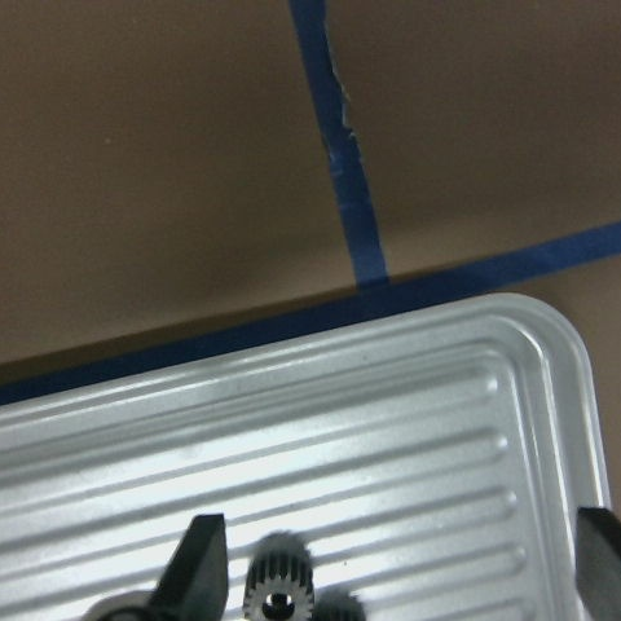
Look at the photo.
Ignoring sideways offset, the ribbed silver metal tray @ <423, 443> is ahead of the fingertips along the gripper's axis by 0.028 m.
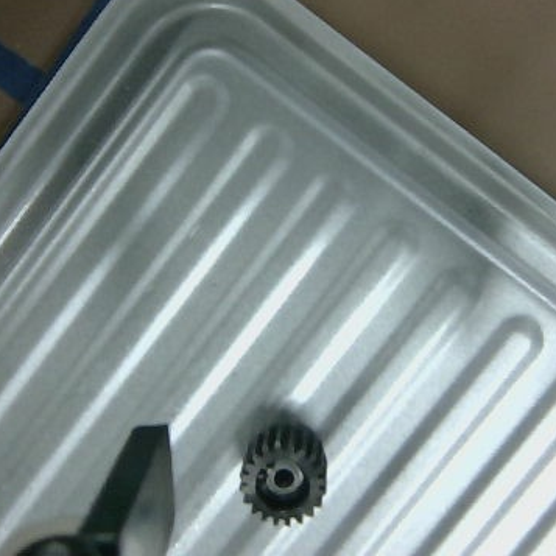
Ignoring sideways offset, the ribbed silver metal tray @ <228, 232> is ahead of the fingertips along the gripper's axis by 0.027 m.
